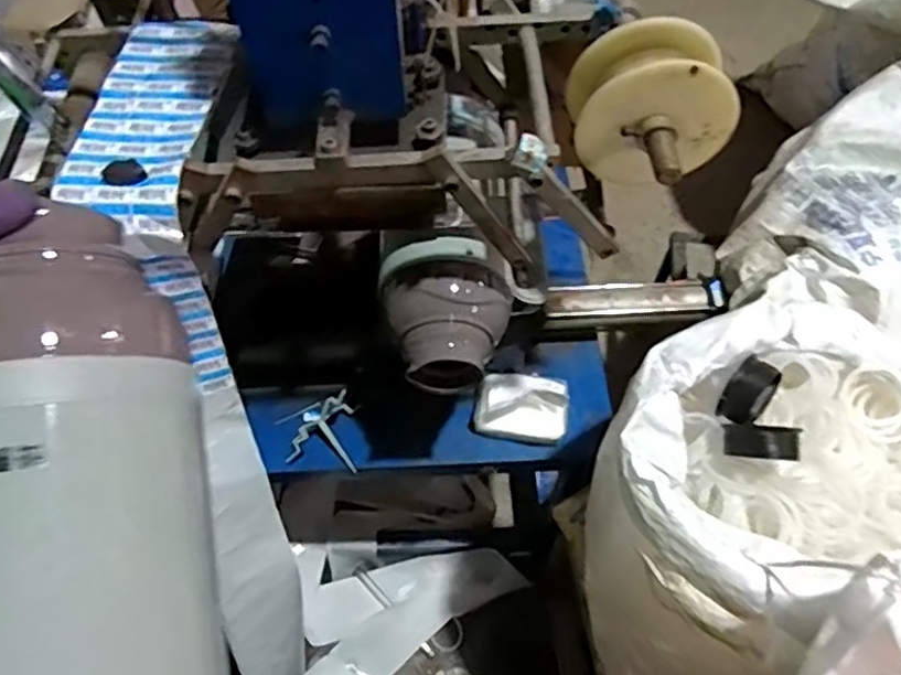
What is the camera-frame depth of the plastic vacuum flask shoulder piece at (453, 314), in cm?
77.3
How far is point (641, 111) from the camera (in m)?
0.578
